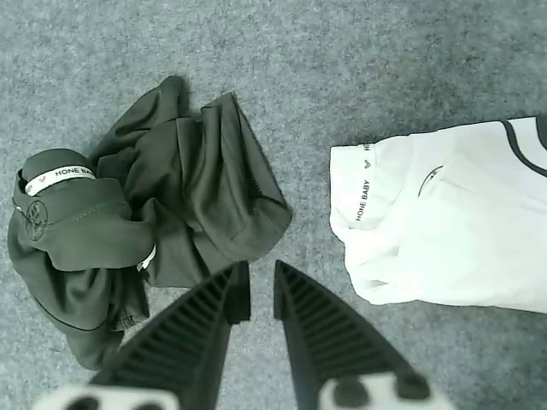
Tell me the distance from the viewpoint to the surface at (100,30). 257 millimetres.
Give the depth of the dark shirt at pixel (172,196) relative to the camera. 232 millimetres.
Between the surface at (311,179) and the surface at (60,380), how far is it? 222 millimetres.
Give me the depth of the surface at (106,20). 256 millimetres.
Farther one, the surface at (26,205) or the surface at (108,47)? The surface at (108,47).
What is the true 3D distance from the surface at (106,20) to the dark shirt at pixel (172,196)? 128 millimetres.
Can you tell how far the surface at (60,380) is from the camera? 271 millimetres.
